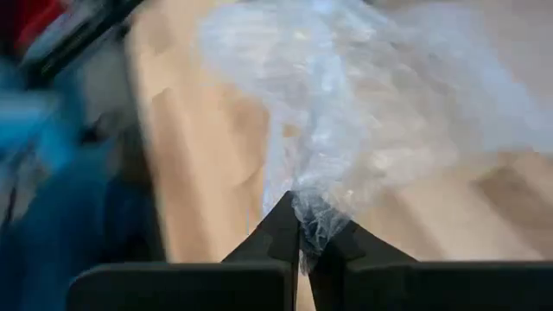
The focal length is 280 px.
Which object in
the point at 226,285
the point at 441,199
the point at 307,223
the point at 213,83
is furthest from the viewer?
the point at 213,83

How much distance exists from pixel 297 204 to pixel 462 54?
252 millimetres

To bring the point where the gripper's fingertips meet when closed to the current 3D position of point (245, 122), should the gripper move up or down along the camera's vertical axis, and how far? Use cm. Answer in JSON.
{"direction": "up", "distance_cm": 5.9}

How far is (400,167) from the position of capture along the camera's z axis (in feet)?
0.767

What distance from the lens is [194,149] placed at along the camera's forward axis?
1.137 ft

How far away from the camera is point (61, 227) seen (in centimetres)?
49.9

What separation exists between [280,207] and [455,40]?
27.0 cm

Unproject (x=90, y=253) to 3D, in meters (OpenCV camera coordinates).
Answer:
(-0.335, 0.175, 0.502)

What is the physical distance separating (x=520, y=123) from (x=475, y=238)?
3.79 inches

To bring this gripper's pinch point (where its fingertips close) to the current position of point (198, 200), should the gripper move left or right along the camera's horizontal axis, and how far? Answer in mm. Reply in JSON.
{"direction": "left", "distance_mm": 96}

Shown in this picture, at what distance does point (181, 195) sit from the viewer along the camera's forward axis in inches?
12.78

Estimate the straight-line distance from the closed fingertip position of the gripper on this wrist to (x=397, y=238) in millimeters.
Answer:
140

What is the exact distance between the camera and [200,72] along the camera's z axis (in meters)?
0.404

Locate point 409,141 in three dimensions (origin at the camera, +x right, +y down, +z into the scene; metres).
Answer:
(0.115, -0.013, 0.240)

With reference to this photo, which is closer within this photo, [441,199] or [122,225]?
[441,199]

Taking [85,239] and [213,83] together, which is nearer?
[213,83]

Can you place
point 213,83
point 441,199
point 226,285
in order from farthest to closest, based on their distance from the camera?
1. point 213,83
2. point 441,199
3. point 226,285

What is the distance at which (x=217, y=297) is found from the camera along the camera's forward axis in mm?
35

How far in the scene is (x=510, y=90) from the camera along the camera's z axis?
22.2 cm

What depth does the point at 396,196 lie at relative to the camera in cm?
22.5

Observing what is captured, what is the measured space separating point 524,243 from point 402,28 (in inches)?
8.63

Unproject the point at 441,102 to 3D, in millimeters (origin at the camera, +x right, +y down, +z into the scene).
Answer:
(145, -47, 242)

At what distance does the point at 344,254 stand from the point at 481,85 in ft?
0.814

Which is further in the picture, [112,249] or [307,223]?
[112,249]

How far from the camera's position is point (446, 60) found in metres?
0.255

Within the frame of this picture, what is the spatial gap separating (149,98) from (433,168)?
0.397 metres

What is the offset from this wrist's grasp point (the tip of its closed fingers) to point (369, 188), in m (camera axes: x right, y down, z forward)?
(0.069, 0.009, 0.128)
